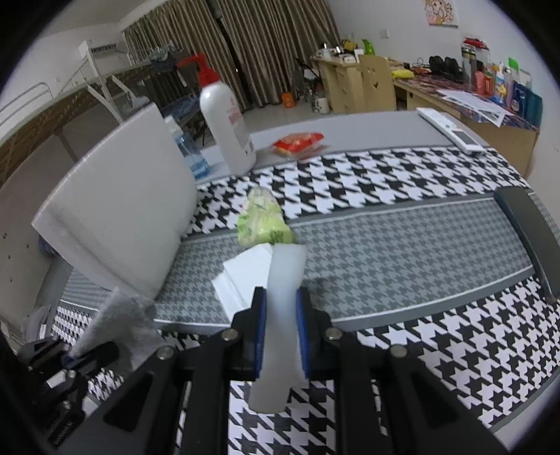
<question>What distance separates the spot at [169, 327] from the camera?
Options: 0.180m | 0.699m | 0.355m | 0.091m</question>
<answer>0.180m</answer>
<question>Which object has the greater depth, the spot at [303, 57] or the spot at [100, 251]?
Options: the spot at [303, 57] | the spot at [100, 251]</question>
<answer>the spot at [303, 57]</answer>
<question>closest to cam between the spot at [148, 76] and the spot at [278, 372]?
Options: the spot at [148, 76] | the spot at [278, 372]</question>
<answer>the spot at [278, 372]</answer>
